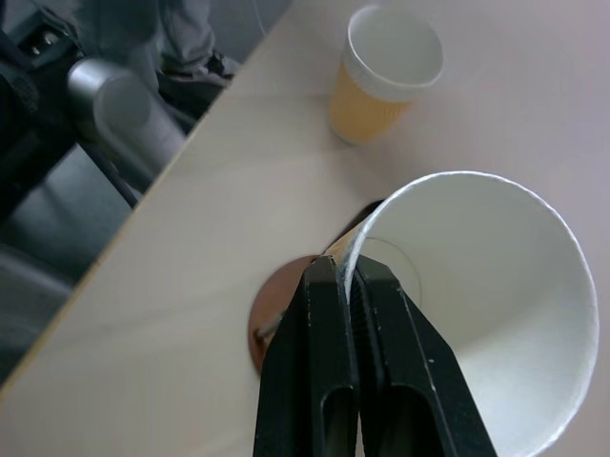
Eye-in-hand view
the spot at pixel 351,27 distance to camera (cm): 25.9
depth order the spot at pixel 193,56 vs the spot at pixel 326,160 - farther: spot at pixel 193,56
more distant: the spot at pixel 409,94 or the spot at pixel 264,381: spot at pixel 409,94
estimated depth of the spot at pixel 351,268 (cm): 8.0
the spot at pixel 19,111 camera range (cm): 33.9
